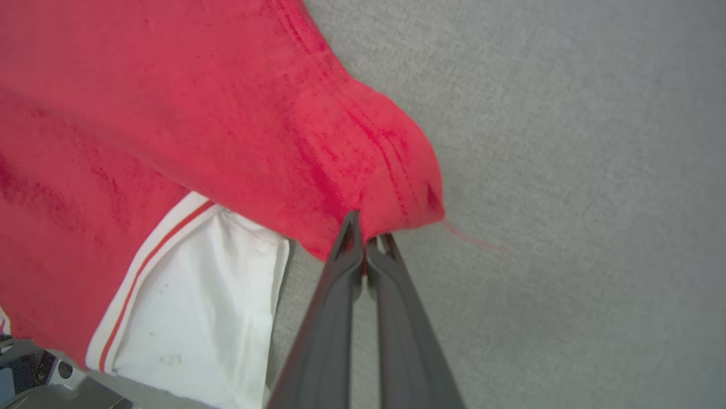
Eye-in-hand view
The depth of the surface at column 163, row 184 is 164 mm.
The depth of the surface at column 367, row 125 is 153 mm.
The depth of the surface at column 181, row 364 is 161 mm.
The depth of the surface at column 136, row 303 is 163 mm.
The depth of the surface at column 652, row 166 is 169 mm.
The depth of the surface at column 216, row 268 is 162 mm.
